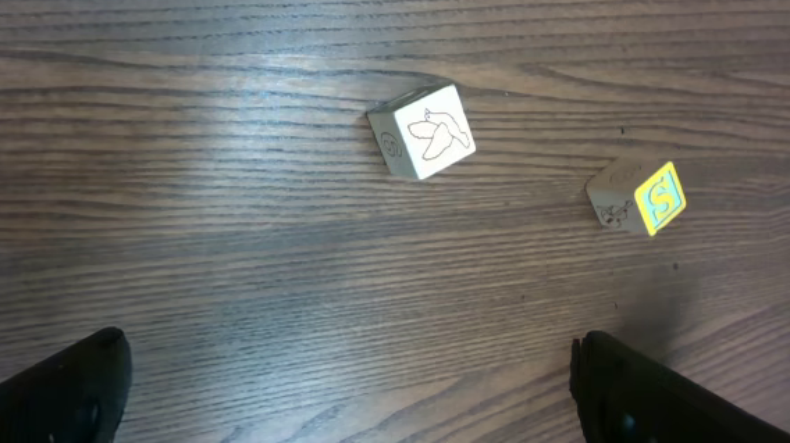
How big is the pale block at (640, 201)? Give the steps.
True size ≈ 4.6 cm
Opposite edges: (620, 158), (655, 234)
Size in the image = √((655 - 620)² + (234 - 158)²) = 84 px
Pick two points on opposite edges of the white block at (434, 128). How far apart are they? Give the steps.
True size ≈ 3.8 cm
Opposite edges: (381, 150), (465, 116)
Size in the image = √((465 - 381)² + (150 - 116)²) = 91 px
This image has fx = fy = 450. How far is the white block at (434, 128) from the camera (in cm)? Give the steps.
Depth = focal length · true size / size in the image = 450 · 3.8 / 91 = 18.8 cm
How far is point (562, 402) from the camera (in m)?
0.27
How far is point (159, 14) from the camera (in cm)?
17.1
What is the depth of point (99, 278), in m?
0.18
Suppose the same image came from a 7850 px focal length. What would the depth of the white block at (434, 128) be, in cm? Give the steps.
Depth = focal length · true size / size in the image = 7850 · 3.8 / 91 = 327.8 cm
